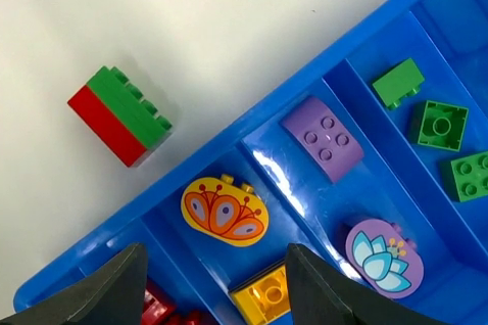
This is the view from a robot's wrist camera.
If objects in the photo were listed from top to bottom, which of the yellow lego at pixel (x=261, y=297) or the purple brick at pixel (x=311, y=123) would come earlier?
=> The purple brick.
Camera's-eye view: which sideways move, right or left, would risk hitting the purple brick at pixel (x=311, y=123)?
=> Right.
